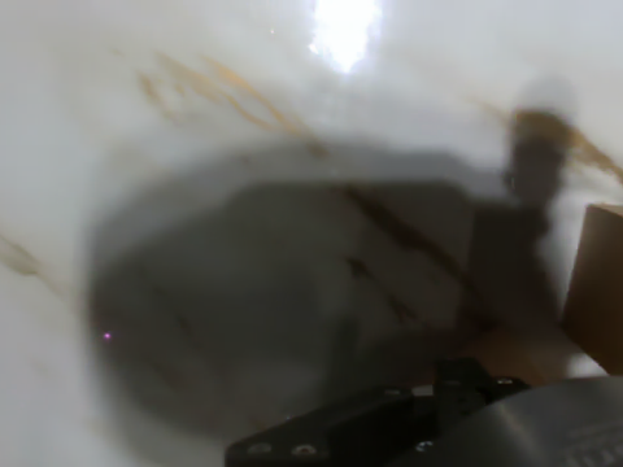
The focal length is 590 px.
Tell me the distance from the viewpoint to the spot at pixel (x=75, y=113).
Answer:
0.230 meters
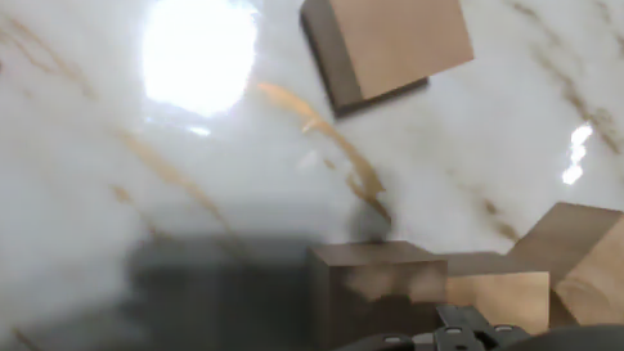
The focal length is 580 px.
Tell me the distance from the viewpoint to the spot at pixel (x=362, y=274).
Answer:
0.269 meters
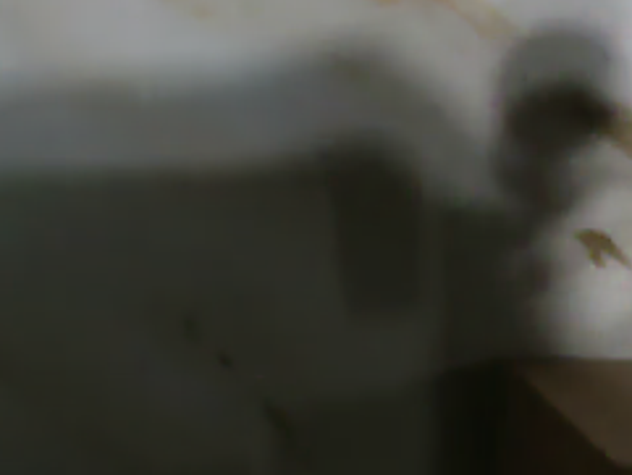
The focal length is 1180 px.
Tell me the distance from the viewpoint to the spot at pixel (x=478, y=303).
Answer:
0.251 meters
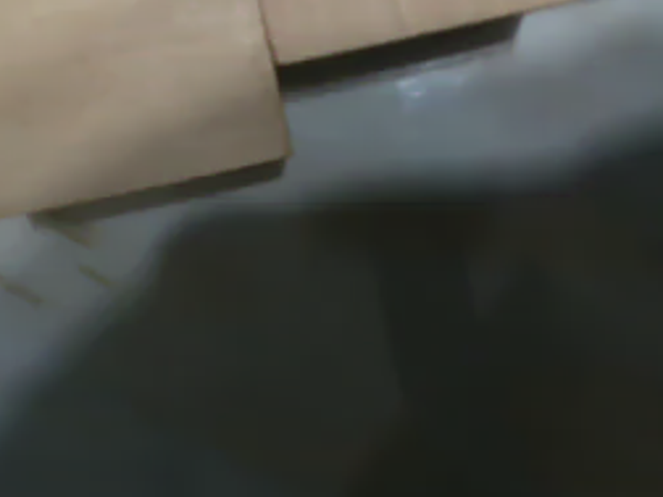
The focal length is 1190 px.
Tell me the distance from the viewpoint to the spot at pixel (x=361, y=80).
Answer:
0.235 meters
